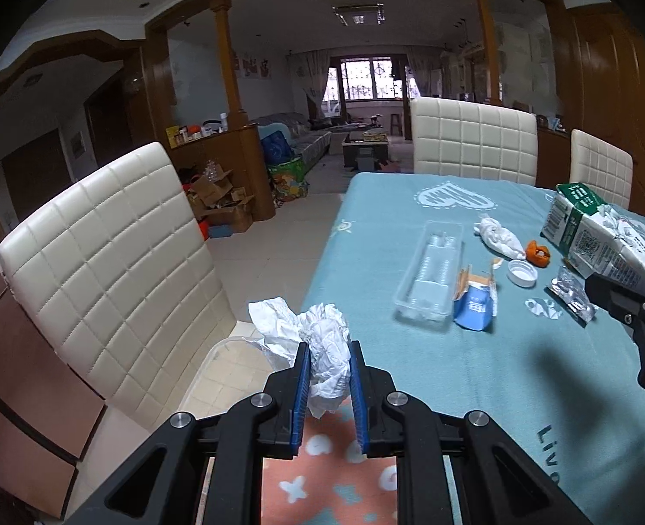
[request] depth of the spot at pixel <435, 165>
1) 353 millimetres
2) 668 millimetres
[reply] 2)
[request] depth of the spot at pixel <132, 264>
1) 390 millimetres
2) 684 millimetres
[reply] 1)
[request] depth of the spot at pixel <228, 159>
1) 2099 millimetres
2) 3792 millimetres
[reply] 1)
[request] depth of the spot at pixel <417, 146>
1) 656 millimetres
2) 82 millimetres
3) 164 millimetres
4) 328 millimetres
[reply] 1)
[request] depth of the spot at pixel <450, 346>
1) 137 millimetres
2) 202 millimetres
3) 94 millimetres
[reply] 2)
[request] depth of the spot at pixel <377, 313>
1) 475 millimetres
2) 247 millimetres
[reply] 2)
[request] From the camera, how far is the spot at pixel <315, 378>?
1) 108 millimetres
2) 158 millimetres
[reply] 1)
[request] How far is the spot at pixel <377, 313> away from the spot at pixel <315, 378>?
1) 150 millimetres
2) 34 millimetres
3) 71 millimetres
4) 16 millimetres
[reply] 1)
